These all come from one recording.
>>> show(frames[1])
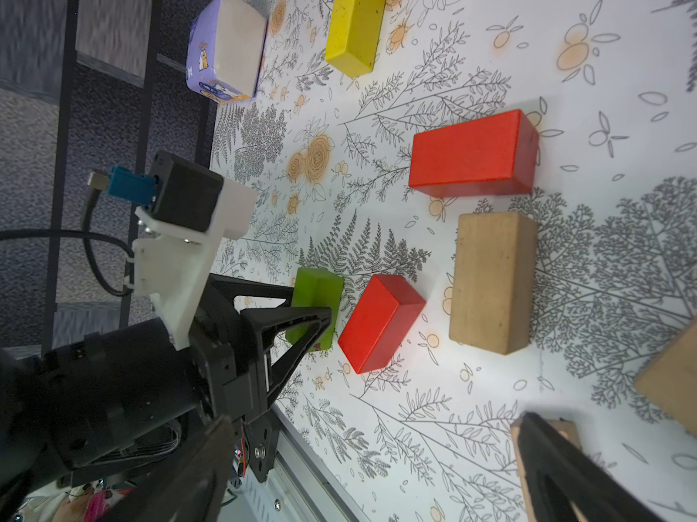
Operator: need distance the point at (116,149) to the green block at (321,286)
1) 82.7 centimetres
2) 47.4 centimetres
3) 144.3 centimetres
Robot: 2)
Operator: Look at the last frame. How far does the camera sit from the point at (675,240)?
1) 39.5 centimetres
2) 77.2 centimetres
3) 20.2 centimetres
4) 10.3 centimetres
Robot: 4)
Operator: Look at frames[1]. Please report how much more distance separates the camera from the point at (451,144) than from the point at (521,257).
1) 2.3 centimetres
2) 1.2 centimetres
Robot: 1)
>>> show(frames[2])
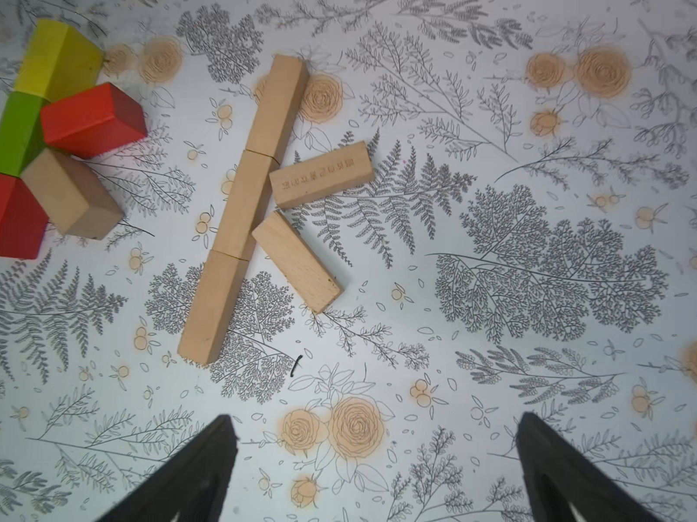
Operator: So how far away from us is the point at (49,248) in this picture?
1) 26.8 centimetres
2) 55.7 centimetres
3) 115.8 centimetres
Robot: 1)
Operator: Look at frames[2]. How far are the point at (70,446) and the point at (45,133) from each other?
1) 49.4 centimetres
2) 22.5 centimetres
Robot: 2)
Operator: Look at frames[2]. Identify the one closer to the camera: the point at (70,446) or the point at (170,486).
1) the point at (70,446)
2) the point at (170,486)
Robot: 2)
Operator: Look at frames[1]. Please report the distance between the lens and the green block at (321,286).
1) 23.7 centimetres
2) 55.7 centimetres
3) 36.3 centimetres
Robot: 1)
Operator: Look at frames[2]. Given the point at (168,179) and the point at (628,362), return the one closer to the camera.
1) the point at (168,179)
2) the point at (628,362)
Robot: 2)
